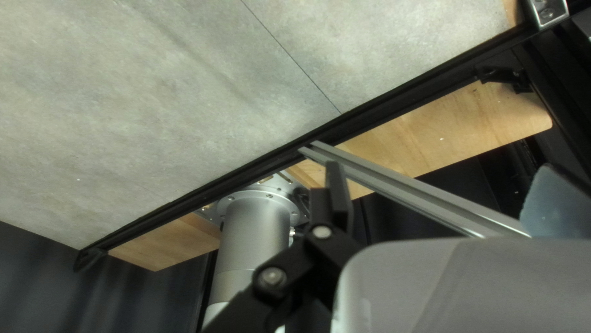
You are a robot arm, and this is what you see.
distance to point (x=442, y=112) minus distance to point (x=197, y=49): 44 mm
point (x=337, y=313) camera range: 71 mm
estimated depth of point (x=74, y=232): 574 mm
point (x=190, y=187) depth: 455 mm
nearer the camera, point (x=203, y=133) or point (x=25, y=193): point (x=203, y=133)
